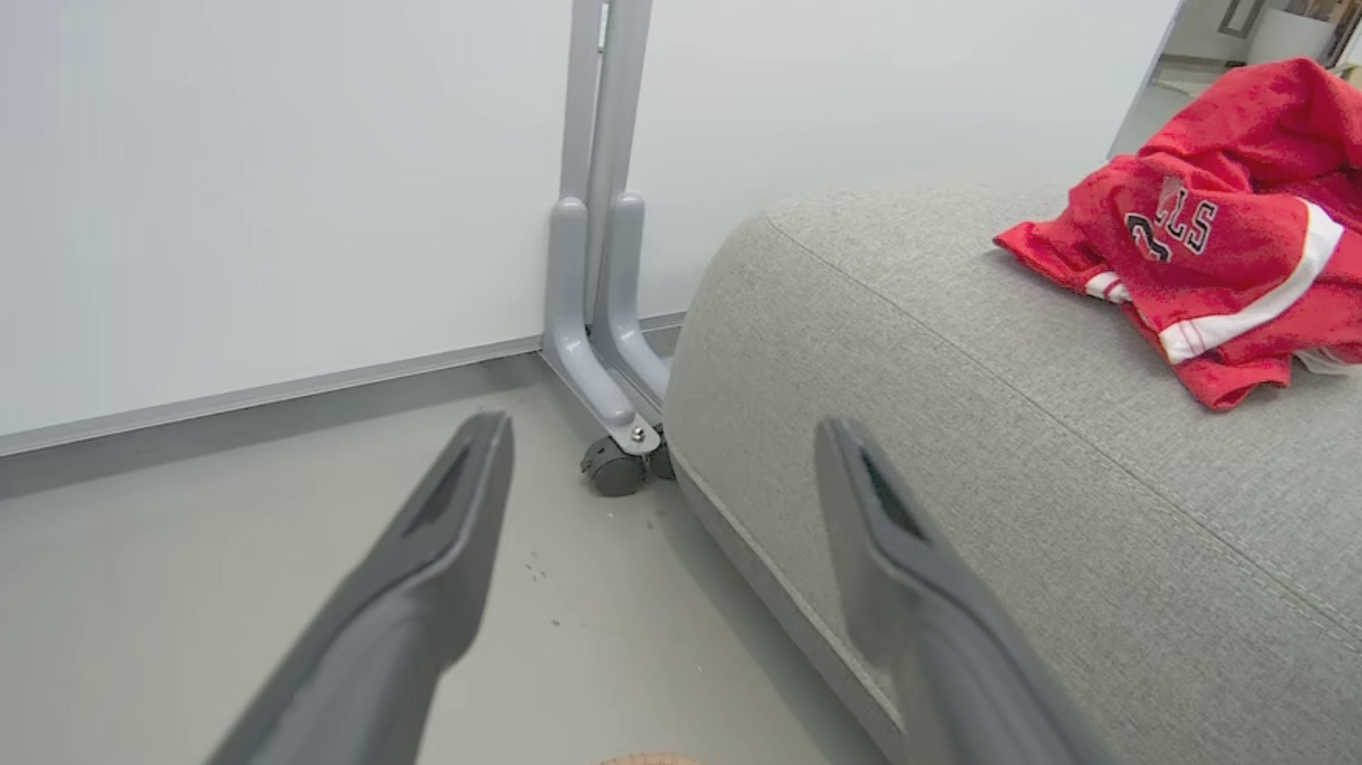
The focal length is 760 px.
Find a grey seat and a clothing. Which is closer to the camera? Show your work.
Grey seat: at (1320, 604), depth ≈ 30.2 cm
Clothing: at (1244, 231), depth ≈ 35.3 cm
Compare the depths: 30.2 < 35.3
Closer to the camera: grey seat
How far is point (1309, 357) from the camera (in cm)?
38.3
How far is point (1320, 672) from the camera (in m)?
0.294
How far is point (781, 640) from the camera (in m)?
0.645
